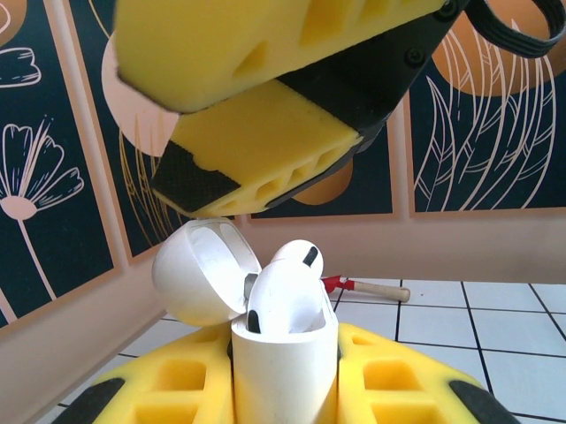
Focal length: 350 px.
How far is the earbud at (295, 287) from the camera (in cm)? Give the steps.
Actual span: about 1.5 cm
Endpoints: (252, 287), (321, 287)
Span in the image = 321 - 252 = 69 px
Depth = focal length * actual span / span in the image = 350 * 1.5 / 69 = 7.6 cm
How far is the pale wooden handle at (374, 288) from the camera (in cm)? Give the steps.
Actual span: about 8.8 cm
Endpoints: (355, 284), (409, 296)
Span in the image = sqrt((409 - 355)^2 + (296 - 284)^2) = 55 px
Depth = focal length * actual span / span in the image = 350 * 8.8 / 55 = 56.0 cm
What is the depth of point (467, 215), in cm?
63.8
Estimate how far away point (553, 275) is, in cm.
60.8
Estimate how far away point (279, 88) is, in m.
0.112
